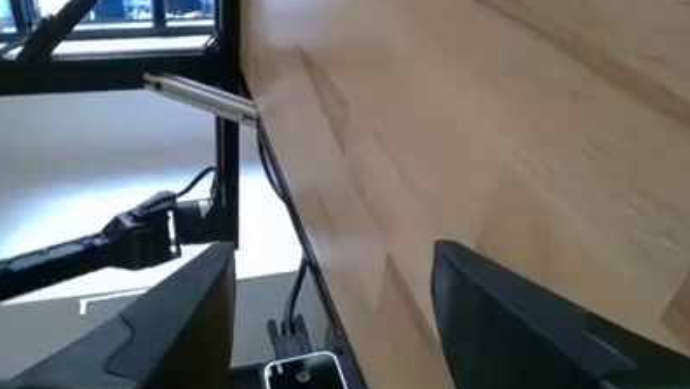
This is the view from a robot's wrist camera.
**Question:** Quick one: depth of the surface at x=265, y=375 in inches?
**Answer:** 12.9 inches

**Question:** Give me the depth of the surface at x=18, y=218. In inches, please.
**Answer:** 117.4 inches

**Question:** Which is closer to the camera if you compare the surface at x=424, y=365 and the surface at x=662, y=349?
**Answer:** the surface at x=662, y=349

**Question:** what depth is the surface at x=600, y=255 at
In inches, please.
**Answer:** 5.7 inches

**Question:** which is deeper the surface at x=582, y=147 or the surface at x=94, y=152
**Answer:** the surface at x=94, y=152

